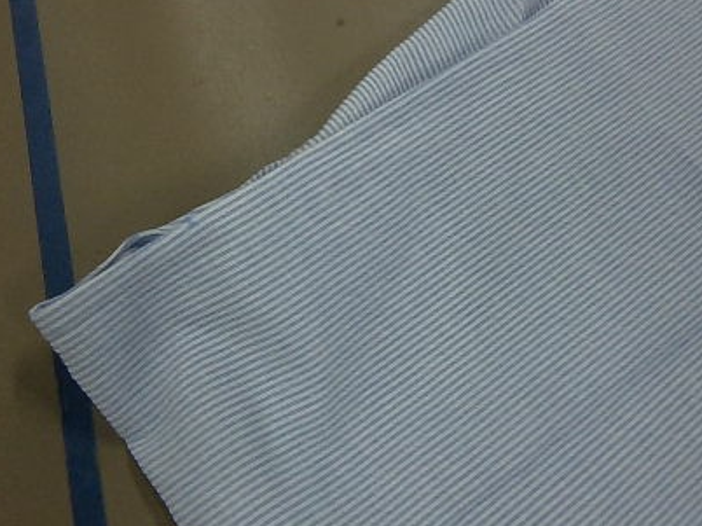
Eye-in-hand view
Please give distance of the spot at pixel (412, 488) from the spot at pixel (486, 422). I need it in m.
Answer: Taking depth into account, the spot at pixel (412, 488) and the spot at pixel (486, 422) are 0.033m apart.
If I'm looking through this camera, how far away is the spot at pixel (486, 422) (m)?
Answer: By my estimate, the spot at pixel (486, 422) is 0.277m from the camera.
From the camera, how far is the spot at pixel (412, 488) (m)?
Answer: From the viewpoint of this photo, the spot at pixel (412, 488) is 0.269m away.
Distance of the spot at pixel (213, 161) from the lens (m)?
Answer: The camera is separated from the spot at pixel (213, 161) by 0.301m.
what depth is the spot at pixel (177, 250) at
I need it in m.
Answer: The distance between the lens and the spot at pixel (177, 250) is 0.275m.
